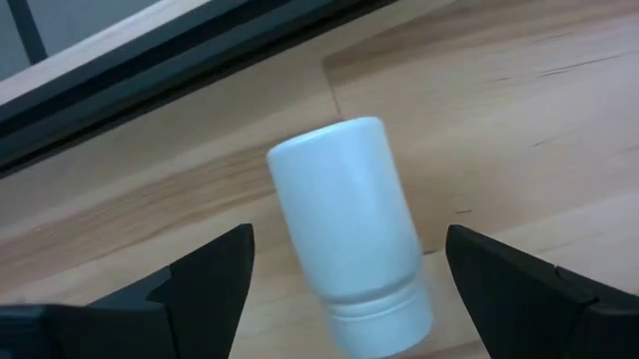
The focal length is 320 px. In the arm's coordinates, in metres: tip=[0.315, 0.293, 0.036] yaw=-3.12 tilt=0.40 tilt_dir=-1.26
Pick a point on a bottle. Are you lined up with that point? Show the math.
Bottle: pixel (348, 229)
Spot straight below the gripper: (352, 238)
Gap right in the picture ≈ -0.001 m
Gap up in the picture ≈ 0.004 m
Picture right, in the arm's axes = (cos(yaw), sin(yaw)) = (cos(-3.12), sin(-3.12)) = (-1.000, -0.022)
Picture up, in the arm's axes = (-sin(yaw), cos(yaw)) = (0.022, -1.000)
Move = gap right · picture right + gap up · picture up = -0.001 · (-1.000, -0.022) + 0.004 · (0.022, -1.000) = (0.001, -0.004) m
Target = tip + move = (0.315, 0.293) + (0.001, -0.004) = (0.316, 0.289) m
Distance to move = √(0.001² + (-0.004)²) = 0.004 m
Lined up (within 0.02 m)? 0.004 < 0.02, so yes
